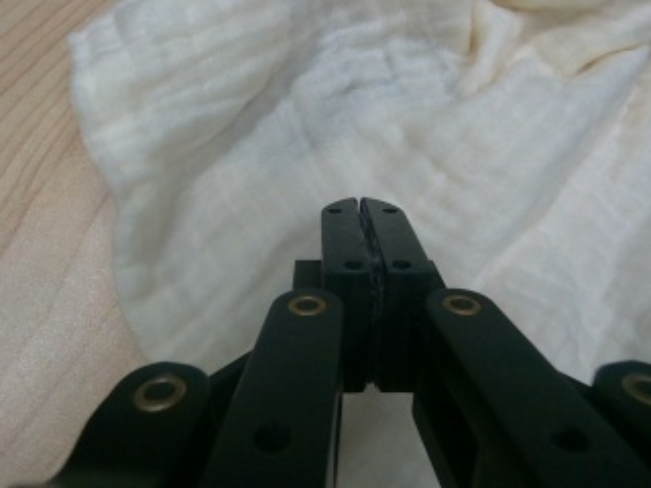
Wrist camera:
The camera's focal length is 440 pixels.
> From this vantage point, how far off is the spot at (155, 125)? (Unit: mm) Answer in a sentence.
Measured from the camera, the spot at (155, 125) is 106 mm away.
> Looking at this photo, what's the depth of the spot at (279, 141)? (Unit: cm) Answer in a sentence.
The spot at (279, 141) appears at a camera distance of 12.2 cm.
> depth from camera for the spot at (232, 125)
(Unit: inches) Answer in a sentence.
The spot at (232, 125) has a depth from the camera of 4.8 in.
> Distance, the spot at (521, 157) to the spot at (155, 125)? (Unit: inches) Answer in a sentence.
The straight-line distance between the spot at (521, 157) and the spot at (155, 125) is 3.9 in.
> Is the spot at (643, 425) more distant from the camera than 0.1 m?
no
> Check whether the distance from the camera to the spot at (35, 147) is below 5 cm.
no
